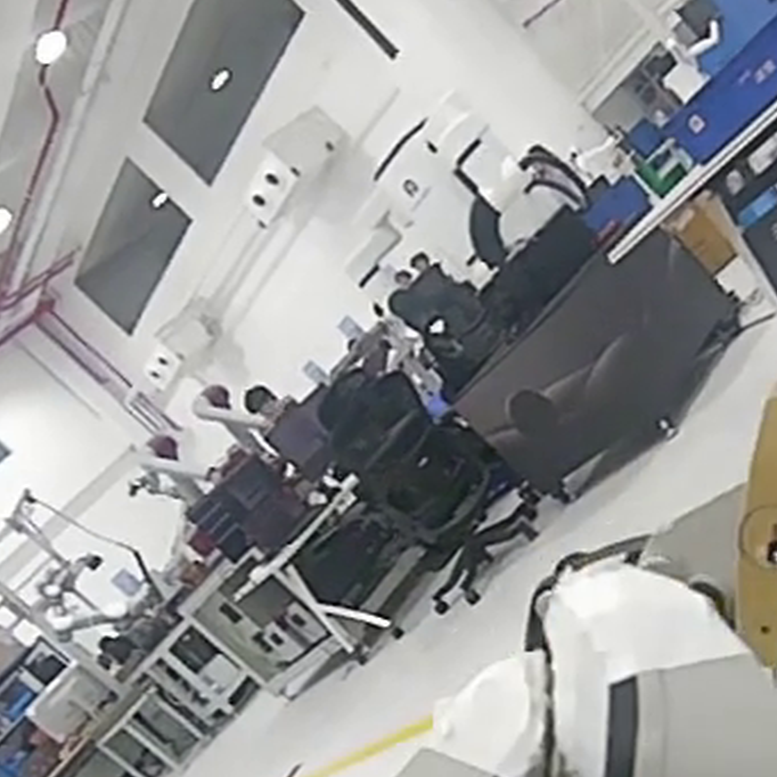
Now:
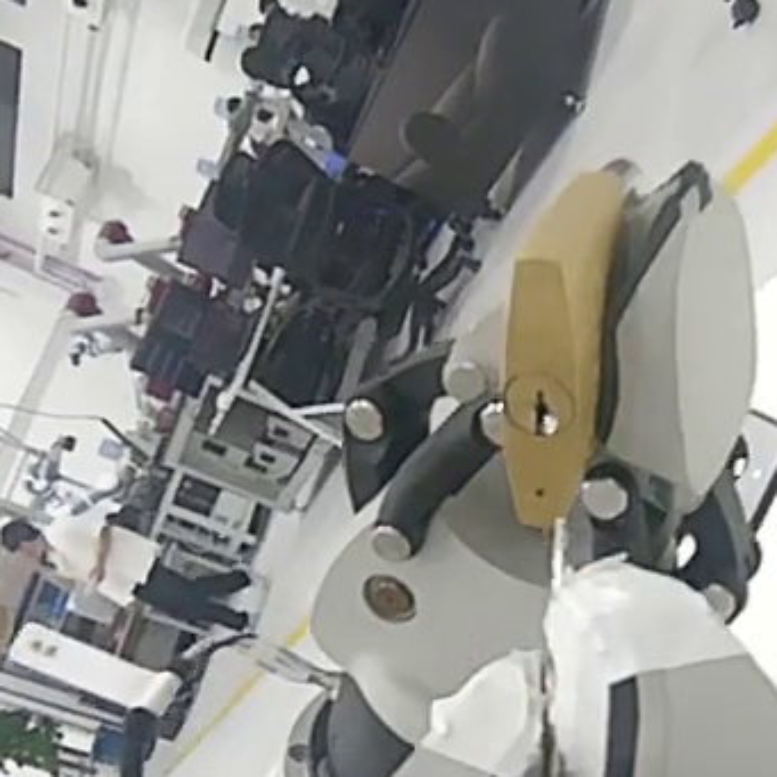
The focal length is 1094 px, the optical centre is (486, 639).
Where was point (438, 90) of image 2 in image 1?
[552, 377]
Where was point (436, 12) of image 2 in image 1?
[572, 315]
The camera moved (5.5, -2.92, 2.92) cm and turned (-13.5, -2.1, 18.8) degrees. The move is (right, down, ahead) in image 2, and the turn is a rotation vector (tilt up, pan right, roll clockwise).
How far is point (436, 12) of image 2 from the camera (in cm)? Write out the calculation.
Same point in image 1: (572, 315)
Lens distortion: too large to triangulate
Depth: about 374.5 cm
